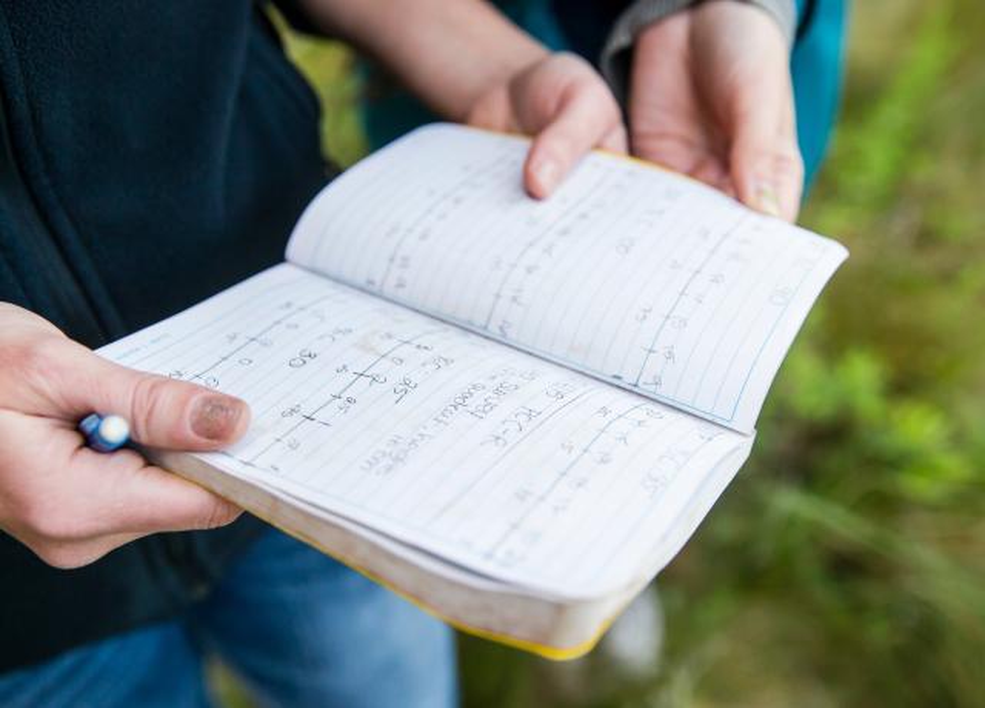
* **est. length of the notebook page located at (437, 431):** 16.4 centimetres
* **breadth of the open notebook located at (500, 377):** 20.1 centimetres
* **point-to-point distance the notebook page located at (437, 431)–the open notebook located at (500, 377):** 3.4 centimetres
